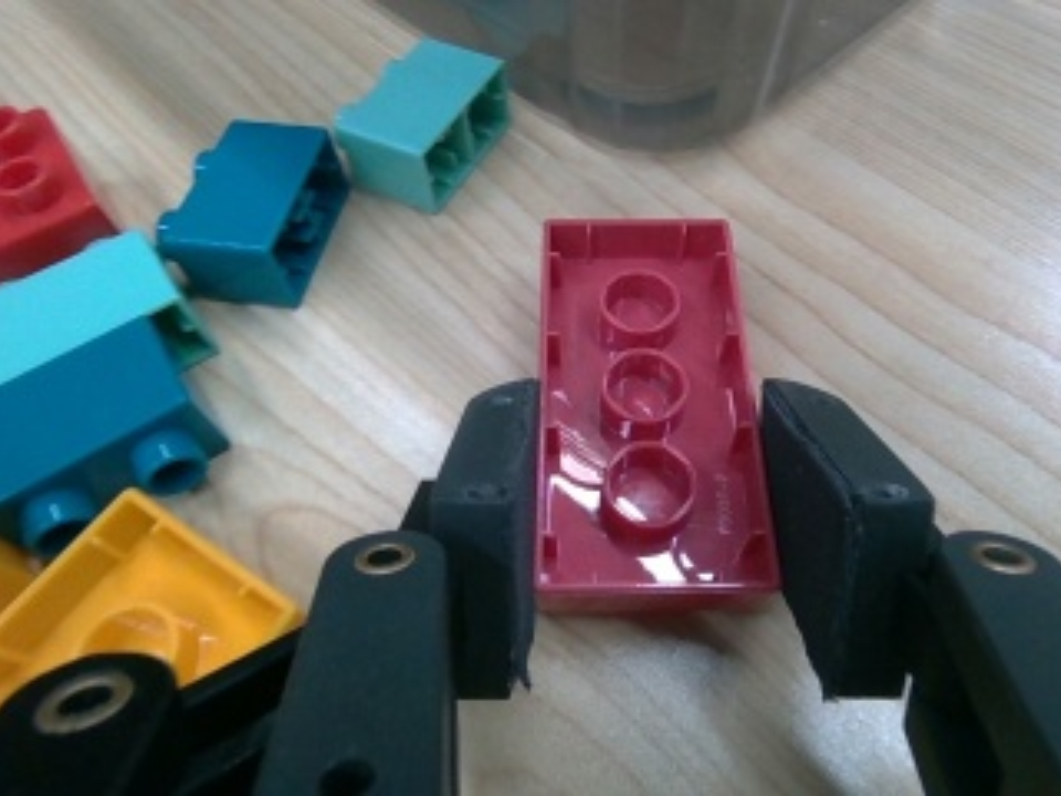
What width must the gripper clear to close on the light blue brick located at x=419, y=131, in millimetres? around 23 mm
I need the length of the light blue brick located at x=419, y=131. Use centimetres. around 3.5 cm
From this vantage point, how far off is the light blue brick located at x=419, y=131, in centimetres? around 13.4 cm
